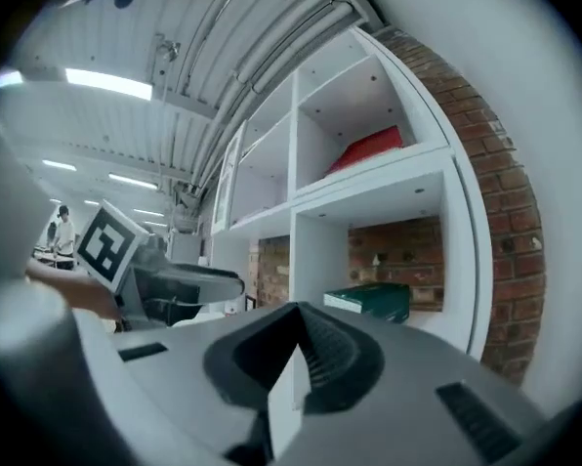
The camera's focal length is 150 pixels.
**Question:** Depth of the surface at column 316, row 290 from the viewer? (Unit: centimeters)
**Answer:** ~31.7 centimetres.

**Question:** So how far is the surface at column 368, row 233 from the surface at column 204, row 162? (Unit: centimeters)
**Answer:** ~276.1 centimetres.

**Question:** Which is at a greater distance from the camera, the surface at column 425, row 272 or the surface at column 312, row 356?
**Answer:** The surface at column 425, row 272.

